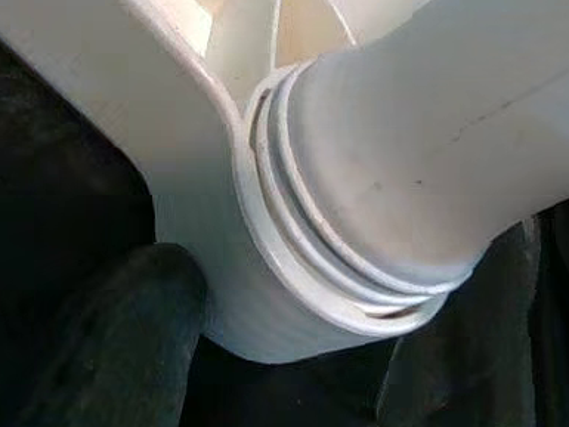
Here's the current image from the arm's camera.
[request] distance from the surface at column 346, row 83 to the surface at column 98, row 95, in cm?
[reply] Measured in 3D, the distance from the surface at column 346, row 83 to the surface at column 98, row 95 is 4.0 cm.
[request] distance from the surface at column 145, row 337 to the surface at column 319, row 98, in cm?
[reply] Measured in 3D, the distance from the surface at column 145, row 337 to the surface at column 319, row 98 is 3.7 cm.
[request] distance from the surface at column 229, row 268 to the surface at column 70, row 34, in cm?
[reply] Measured in 3D, the distance from the surface at column 229, row 268 to the surface at column 70, row 34 is 4.2 cm.
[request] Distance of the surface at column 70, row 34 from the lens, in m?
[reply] From the lens, the surface at column 70, row 34 is about 0.087 m away.
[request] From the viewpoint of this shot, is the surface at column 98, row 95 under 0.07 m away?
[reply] Nope
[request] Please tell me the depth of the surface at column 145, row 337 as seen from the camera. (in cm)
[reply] The surface at column 145, row 337 lies at roughly 7.6 cm from the camera.
